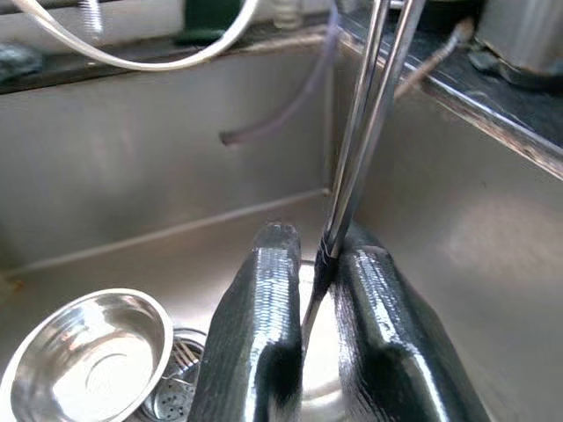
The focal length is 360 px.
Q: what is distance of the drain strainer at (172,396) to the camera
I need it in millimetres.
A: 314
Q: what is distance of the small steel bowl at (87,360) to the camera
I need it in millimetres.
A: 336
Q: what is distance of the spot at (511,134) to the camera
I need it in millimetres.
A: 210
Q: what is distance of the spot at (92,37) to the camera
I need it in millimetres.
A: 295
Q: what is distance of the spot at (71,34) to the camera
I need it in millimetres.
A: 304
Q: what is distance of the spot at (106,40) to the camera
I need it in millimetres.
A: 358
